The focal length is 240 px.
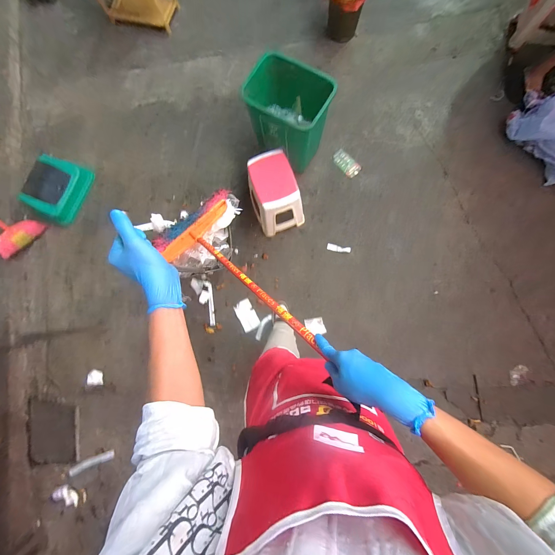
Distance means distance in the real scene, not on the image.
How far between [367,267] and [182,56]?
1.882 metres

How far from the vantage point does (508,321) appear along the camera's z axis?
1.345 meters

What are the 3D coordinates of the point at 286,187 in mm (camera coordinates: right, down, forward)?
(43, -454, 1215)

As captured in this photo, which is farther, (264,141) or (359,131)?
(359,131)

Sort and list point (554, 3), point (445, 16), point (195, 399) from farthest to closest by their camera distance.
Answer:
1. point (445, 16)
2. point (554, 3)
3. point (195, 399)

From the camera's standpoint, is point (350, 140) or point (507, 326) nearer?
point (507, 326)

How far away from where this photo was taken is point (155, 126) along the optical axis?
160.4 centimetres

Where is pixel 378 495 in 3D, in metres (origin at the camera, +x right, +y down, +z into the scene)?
(0.084, 0.181, 0.201)

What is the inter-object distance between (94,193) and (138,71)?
890mm

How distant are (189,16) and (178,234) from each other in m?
1.838

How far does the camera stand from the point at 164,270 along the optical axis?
0.392 m

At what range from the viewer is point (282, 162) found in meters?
1.191

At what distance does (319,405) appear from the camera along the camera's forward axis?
0.432 metres

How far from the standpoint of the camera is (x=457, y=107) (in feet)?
5.151

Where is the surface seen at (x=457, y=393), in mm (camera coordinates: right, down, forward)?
(942, 609, 1267)

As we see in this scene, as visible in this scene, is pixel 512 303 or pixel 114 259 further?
pixel 512 303

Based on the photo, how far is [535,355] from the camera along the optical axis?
4.198 feet

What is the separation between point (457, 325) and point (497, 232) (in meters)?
0.647

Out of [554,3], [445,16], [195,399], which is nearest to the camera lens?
[195,399]

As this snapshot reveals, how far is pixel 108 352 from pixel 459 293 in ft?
7.069

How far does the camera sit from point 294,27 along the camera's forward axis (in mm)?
1685

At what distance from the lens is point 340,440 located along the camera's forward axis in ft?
1.020

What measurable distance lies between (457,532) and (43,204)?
2.136 m
